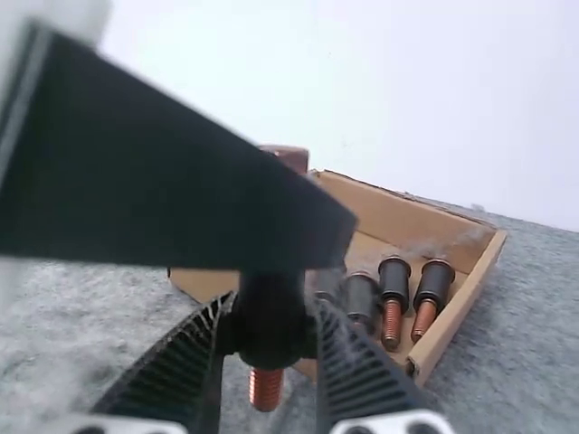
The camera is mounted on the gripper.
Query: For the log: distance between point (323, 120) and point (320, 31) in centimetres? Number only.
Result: 8.5
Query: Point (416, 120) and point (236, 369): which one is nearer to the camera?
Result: point (236, 369)
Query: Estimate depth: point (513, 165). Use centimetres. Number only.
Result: 37.2
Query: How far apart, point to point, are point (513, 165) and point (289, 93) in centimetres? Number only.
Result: 23.1
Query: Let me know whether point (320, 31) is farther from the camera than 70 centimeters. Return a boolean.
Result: False
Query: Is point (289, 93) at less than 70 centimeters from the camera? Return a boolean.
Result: True
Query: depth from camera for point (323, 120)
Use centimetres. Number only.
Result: 43.0
